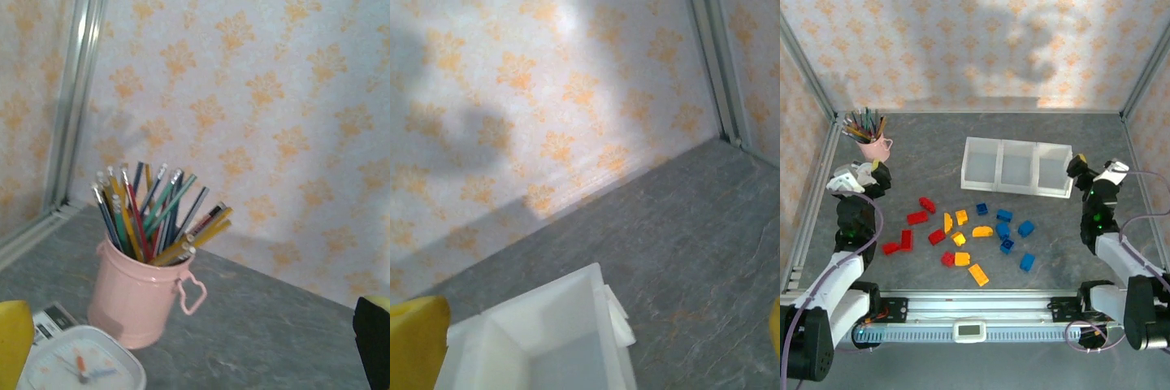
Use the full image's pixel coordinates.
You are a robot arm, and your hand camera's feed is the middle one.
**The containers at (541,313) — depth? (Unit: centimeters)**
29.7 centimeters

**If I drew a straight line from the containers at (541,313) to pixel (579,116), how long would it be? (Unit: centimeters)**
30.5 centimeters

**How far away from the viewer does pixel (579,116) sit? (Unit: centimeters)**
49.4 centimeters

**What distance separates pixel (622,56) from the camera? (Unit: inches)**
18.3 inches

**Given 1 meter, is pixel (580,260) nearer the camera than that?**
Yes

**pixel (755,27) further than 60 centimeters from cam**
No

